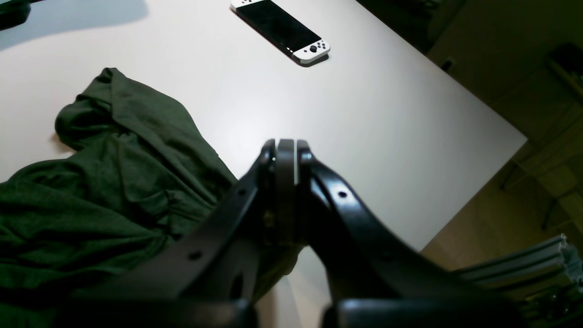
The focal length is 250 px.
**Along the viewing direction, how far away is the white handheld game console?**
Roughly 52.2 cm.

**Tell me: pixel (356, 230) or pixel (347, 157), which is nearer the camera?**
Pretty sure it's pixel (356, 230).

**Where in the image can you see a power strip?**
The camera can't see the power strip from here.

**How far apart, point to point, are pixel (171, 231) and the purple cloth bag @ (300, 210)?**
The camera can't see the purple cloth bag from here.

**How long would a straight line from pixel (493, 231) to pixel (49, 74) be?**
About 163.4 cm.

